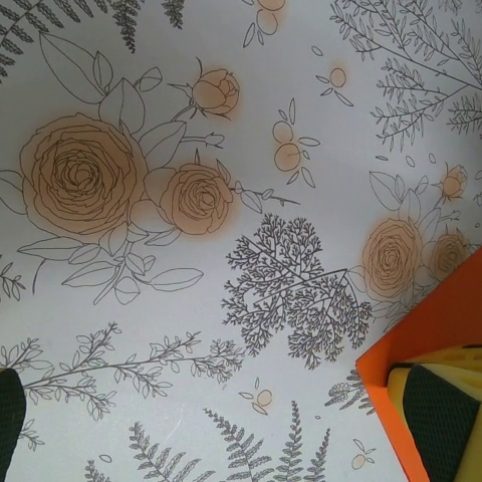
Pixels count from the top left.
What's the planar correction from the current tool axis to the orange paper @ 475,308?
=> 5.9 inches right / 2.3 inches down
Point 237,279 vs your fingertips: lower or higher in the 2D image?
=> Higher
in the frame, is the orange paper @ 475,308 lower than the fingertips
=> No
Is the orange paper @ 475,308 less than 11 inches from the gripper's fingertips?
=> Yes
